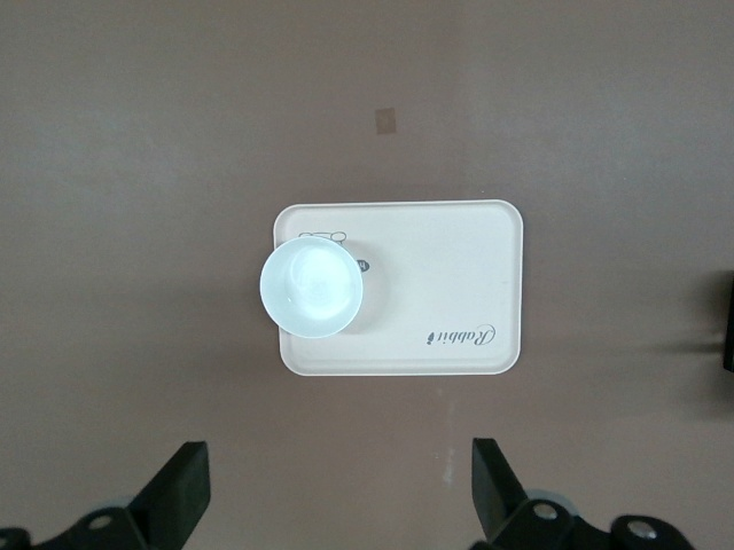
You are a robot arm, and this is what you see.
A string stretched from the spot at pixel (291,509) to the spot at pixel (205,493) would measure 0.529 m.
As far as I can tell, the spot at pixel (103,256) is 0.571 m from the camera.
When the spot at pixel (309,259) and the spot at pixel (153,484) are compared by distance to the camera, the closer is the spot at pixel (153,484).
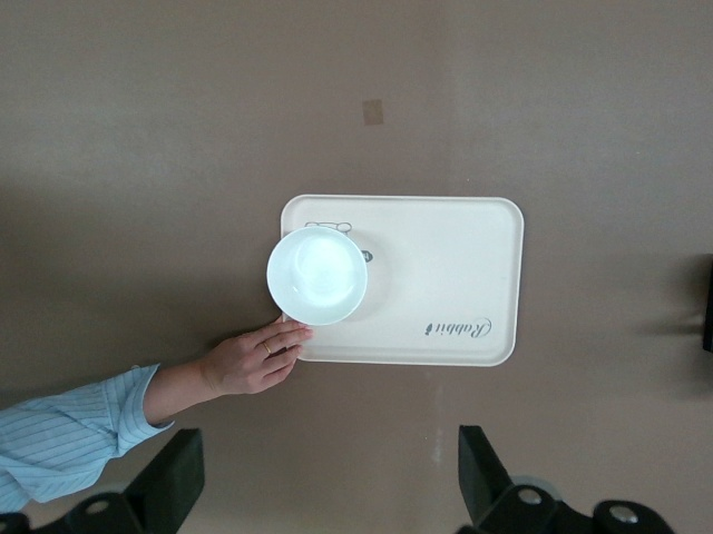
A string stretched from the spot at pixel (270,284) to the spot at pixel (263,78) would measure 0.255 m.
As far as I can tell, the spot at pixel (502,307) is 0.560 m from the camera.
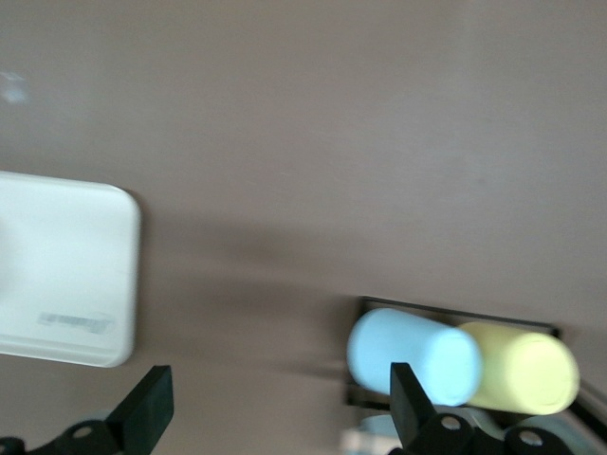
A string stretched from the spot at pixel (575,436) to the spot at pixel (254,347) would measure 0.332 m.
As far as I can tell, the spot at pixel (239,81) is 0.409 m from the camera.
